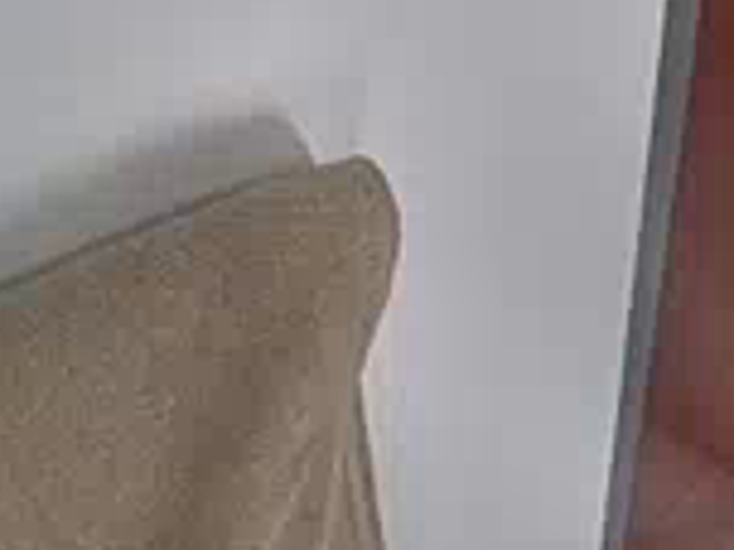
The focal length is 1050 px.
What distance separates point (x=490, y=547) from the camera in meters? Leave out the unit.
0.56
What's the 3D distance point (x=417, y=2) to point (x=663, y=219) in meters? Leave out the unit.
2.15
Which would the camera see as farther away: point (x=243, y=41) or point (x=543, y=388)?
point (x=543, y=388)
What's the z-distance of point (x=480, y=344) from the camera in meters? Leave out the unit.
0.48
How far is it from point (x=490, y=547) over to point (x=243, y=41) in meters? Leave out the unit.
0.34
How much more remote from the camera is point (x=712, y=388) than point (x=663, y=219) in meters? Leave out the unit.
0.59
Quick one: depth of point (x=417, y=2) in meters? Leave out the unit.
0.36
